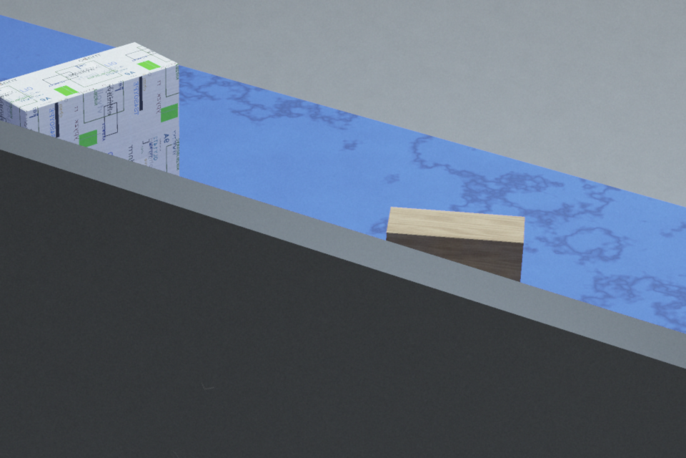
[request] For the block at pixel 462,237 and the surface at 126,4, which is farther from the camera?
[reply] Of the pair the block at pixel 462,237 and the surface at 126,4, the one farther out is the surface at 126,4.
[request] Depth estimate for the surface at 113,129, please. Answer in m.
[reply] The z-distance from the camera to the surface at 113,129 is 1.65m.
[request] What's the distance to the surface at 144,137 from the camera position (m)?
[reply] The surface at 144,137 is at a depth of 1.68m.
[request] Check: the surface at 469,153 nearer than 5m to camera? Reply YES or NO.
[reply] YES
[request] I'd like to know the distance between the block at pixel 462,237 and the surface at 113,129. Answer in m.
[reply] A string stretched from the block at pixel 462,237 to the surface at 113,129 would measure 0.54m.
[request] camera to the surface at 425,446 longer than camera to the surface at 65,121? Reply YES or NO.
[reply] NO
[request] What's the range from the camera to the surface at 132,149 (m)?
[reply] The depth of the surface at 132,149 is 1.68m.
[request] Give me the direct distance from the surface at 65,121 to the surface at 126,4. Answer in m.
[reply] The 3D distance between the surface at 65,121 and the surface at 126,4 comes to 3.00m.
